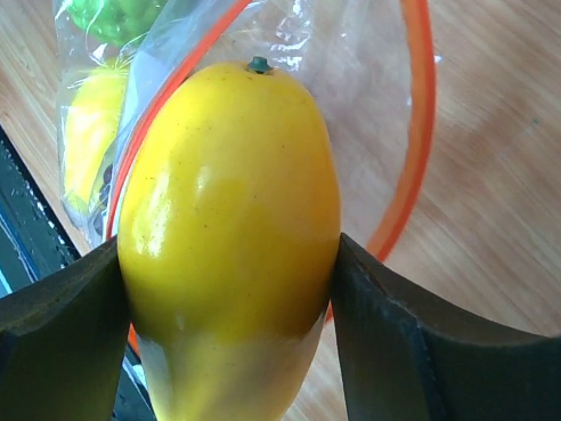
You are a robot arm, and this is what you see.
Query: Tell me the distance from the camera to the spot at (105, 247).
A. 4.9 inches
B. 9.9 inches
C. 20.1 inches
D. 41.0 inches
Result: A
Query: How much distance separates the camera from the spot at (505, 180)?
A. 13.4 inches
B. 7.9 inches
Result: B
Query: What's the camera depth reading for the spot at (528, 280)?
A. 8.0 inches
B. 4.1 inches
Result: A
